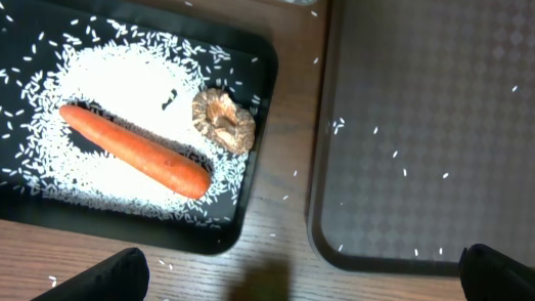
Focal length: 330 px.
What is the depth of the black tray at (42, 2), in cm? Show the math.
Actual span ≈ 19.9 cm
Edge pixels: (81, 231), (130, 3)
Span in pixels = √((130 − 81)² + (231 − 3)²) = 233 px
Depth = focal length × actual span / span in pixels = 330 × 19.9 / 233 = 28.2 cm
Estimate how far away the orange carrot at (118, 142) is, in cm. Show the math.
Actual span ≈ 14.1 cm
Edge pixels: (59, 111), (208, 189)
Span in pixels = √((208 − 59)² + (189 − 111)²) = 168 px
Depth = focal length × actual span / span in pixels = 330 × 14.1 / 168 = 27.7 cm
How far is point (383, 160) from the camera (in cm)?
32.2
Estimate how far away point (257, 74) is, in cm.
30.5
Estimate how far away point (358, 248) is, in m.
0.324
